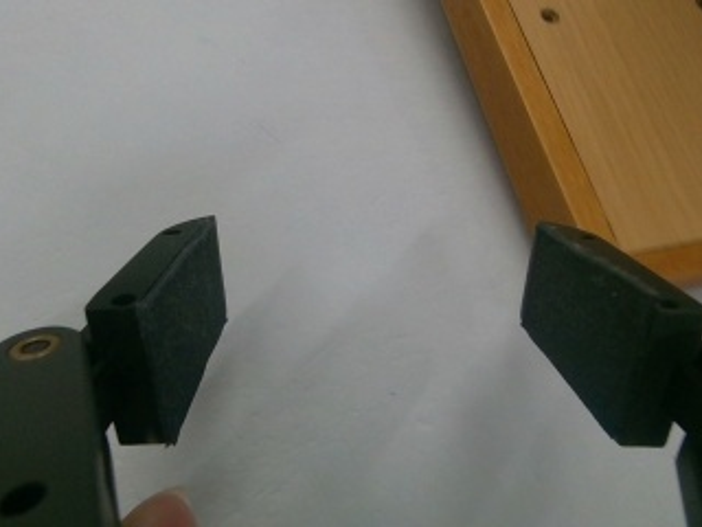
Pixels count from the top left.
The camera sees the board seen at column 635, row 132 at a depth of 14cm.
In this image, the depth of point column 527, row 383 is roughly 12cm.
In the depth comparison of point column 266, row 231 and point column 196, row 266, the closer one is point column 196, row 266.
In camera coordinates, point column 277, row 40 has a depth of 17cm.
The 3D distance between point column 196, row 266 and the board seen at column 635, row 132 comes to 13cm.
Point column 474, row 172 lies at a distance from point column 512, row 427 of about 8cm.
